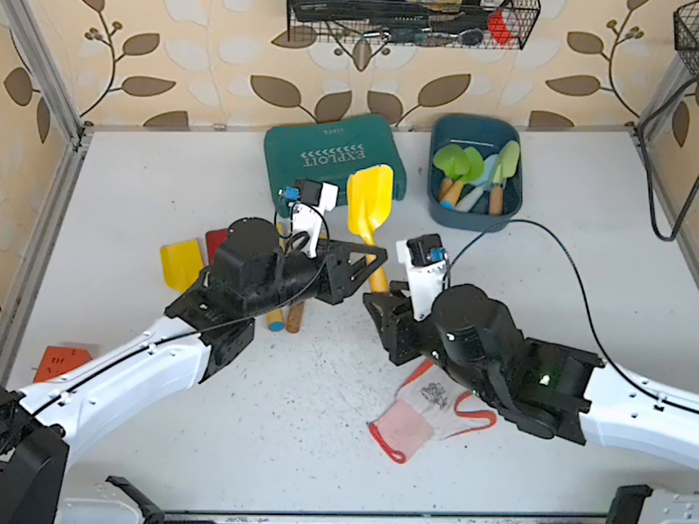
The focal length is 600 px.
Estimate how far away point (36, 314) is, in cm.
99.4
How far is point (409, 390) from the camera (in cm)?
88.2
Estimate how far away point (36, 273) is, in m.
1.050
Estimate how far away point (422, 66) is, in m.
1.144
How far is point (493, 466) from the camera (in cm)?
83.4
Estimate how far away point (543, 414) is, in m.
0.552
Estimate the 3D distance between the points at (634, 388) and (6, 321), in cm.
94.5
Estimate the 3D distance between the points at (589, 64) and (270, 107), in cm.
62.2
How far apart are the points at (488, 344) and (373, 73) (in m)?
0.710
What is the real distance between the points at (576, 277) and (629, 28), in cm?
64.1
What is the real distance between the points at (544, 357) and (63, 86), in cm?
101.5
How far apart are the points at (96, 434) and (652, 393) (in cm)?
46.9
